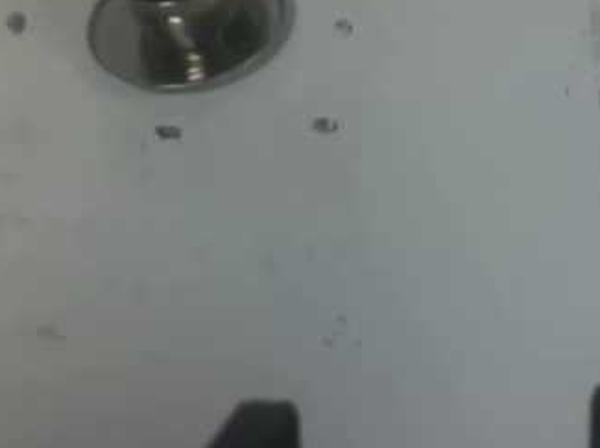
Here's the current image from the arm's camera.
camera depth of the surface at (410,161) (centimeters) = 46.7
the surface at (508,436) depth (from camera) (centimeters) = 38.7
the surface at (562,393) camera range (centimeters) = 39.3
3D dist the surface at (399,39) to the surface at (562,393) (centimeters) = 19.5
range to the surface at (466,198) (centimeters) = 45.1
depth order the surface at (172,327) vs the surface at (399,39) - farther = surface at (399,39)
3D distance between the surface at (43,316) and the surface at (410,161) (centimeters) = 16.0
